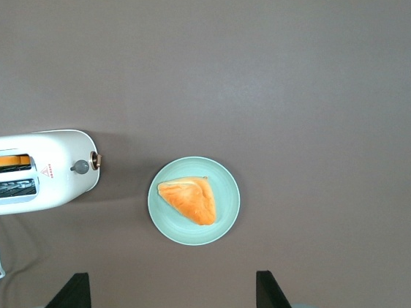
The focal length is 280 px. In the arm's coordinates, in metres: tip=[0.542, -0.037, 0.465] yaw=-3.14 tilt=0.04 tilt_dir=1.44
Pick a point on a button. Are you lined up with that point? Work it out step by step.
Button: at (80, 166)
Where the gripper would land: (190, 160)
Gap right in the image ≈ -0.181 m
Gap up in the image ≈ 0.012 m (measured parallel to the ground, though from here the point appears below the landing spot)
Image right, in the arm's axes = (cos(yaw), sin(yaw)) = (cos(-3.14), sin(-3.14)) = (-1.000, -0.002)
Image up, in the arm's axes = (-sin(yaw), cos(yaw)) = (0.002, -1.000)
Move = gap right * image right + gap up * image up = -0.181 * (-1.000, -0.002) + 0.012 * (0.002, -1.000) = (0.181, -0.012) m
Target = tip + move = (0.542, -0.037) + (0.181, -0.012) = (0.723, -0.049) m
Distance to move = sqrt(0.181^2 + (-0.012)^2) = 0.181 m
Lined up (within 0.02 m)? 0.181 >= 0.02, so no
